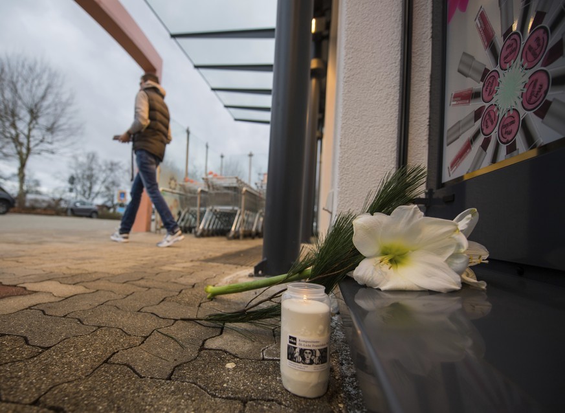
<question>Calculate the distance from the glass candle jar at (305, 339) to the grey paving brick at (166, 349).</question>
<answer>The distance is about 10.6 inches.</answer>
<question>Give the 3D distance separating the spot at (408, 180) and the spot at (410, 226).</question>
<answer>The distance is about 6.6 inches.</answer>
<question>Tell me how far into the scene the glass candle jar sits, measured from the camera.</question>
<answer>I'd estimate 17.3 inches.</answer>
